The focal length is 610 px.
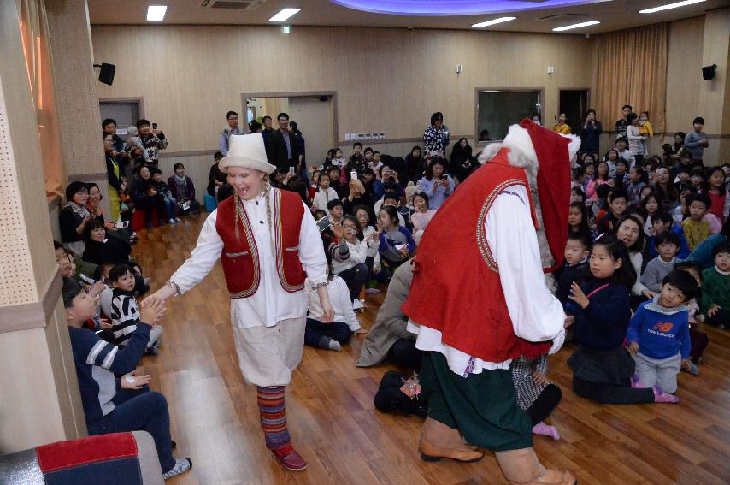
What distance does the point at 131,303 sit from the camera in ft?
12.9

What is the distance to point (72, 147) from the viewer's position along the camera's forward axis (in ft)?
21.3

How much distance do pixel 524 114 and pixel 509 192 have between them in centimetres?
1179

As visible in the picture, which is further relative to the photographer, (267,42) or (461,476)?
(267,42)

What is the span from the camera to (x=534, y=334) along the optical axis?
2074 millimetres

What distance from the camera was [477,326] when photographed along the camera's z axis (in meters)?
2.18

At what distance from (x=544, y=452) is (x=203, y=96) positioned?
29.8 ft

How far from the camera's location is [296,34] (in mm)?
10797

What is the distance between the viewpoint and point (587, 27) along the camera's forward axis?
12031 millimetres

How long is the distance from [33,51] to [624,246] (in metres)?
4.66

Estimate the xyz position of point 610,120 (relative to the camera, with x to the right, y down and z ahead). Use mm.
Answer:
(5345, -2658, 13203)

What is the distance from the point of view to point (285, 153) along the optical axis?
9.55 meters

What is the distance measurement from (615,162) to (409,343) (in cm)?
678

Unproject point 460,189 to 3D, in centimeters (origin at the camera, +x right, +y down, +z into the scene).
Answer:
(36, -20, 228)

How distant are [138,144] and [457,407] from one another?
26.2 ft

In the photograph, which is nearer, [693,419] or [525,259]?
[525,259]

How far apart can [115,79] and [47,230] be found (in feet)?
28.0

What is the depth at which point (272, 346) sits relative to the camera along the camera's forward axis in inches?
102

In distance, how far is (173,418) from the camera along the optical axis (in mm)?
3238

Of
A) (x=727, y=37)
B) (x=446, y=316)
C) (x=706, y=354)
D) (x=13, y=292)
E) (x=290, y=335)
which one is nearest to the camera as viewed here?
(x=13, y=292)

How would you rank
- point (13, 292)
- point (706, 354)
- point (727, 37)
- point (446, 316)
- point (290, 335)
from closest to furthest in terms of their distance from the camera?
point (13, 292), point (446, 316), point (290, 335), point (706, 354), point (727, 37)

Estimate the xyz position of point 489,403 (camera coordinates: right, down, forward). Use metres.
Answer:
(0.47, 0.60, 2.28)

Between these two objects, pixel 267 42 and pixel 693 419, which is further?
pixel 267 42
